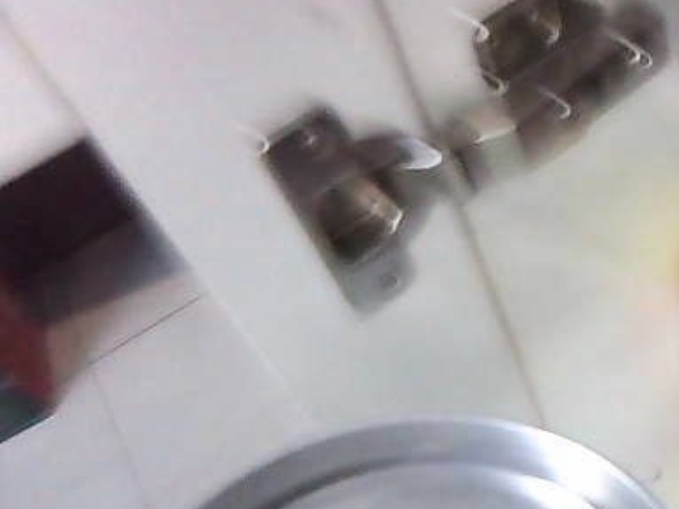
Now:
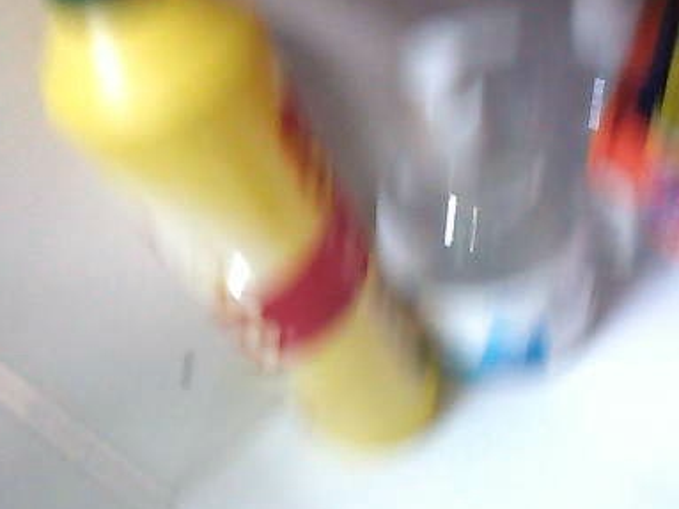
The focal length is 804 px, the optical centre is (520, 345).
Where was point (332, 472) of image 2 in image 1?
out of view
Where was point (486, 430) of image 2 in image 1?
out of view
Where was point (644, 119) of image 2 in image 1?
out of view
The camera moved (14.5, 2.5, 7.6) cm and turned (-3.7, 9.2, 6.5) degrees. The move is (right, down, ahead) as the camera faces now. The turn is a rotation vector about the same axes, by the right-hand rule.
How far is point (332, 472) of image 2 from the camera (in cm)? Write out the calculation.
Same point in image 1: out of view, so can't triangulate
Estimated depth ≈ 37.4 cm
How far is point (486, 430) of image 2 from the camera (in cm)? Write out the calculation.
Same point in image 1: out of view, so can't triangulate
Estimated depth ≈ 37.3 cm
